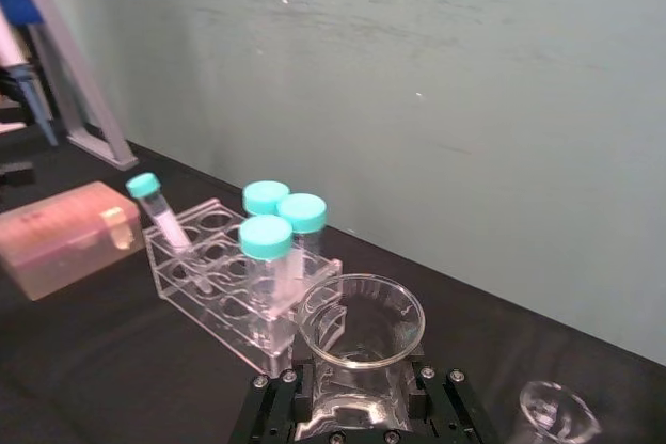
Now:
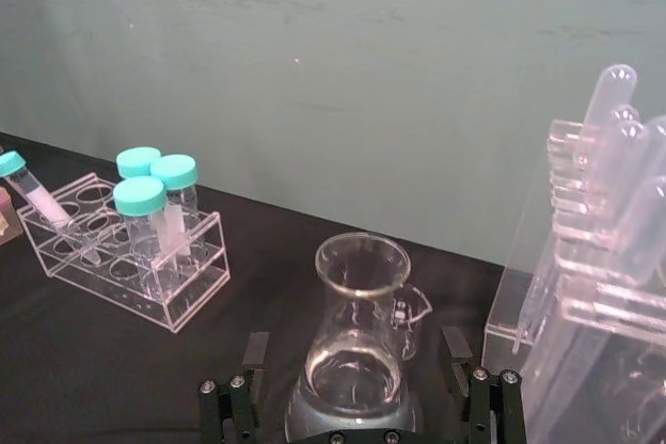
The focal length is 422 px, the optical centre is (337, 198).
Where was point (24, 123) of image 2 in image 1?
[155, 134]
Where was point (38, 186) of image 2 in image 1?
[167, 209]
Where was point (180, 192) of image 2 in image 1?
[306, 236]
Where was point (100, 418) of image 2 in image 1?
out of view
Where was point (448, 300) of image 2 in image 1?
[606, 409]
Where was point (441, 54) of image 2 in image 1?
[589, 99]
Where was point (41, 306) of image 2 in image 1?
[150, 330]
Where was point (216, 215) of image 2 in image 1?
[336, 263]
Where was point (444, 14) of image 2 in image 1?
[600, 54]
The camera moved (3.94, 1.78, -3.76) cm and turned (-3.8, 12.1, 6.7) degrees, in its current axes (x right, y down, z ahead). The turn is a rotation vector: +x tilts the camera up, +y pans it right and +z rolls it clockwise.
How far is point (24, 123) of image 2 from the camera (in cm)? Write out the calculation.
Match in image 1: (155, 134)
Lens distortion: small
Without the rotation = (155, 134) rotated by (3.8, -12.1, -6.7) degrees = (25, 125)
Parallax in y = 125 - 123 = 2 px, too small to triangulate
Depth: about 124.9 cm
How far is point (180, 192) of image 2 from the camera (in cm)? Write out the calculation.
Match in image 1: (306, 236)
Lens distortion: small
Without the rotation = (306, 236) rotated by (3.8, -12.1, -6.7) degrees = (217, 218)
Parallax in x = 217 - 180 = 37 px
Pixels from centre = 217 - 337 = -120 px
Depth = (focal length * move right - pixels from centre * move ahead) / parallax = (422 * 3.94 - (-120) * (-3.76)) / 37 = (1662.68 - 451.2) / 37 = 1211.48 / 37 = 32.7 cm
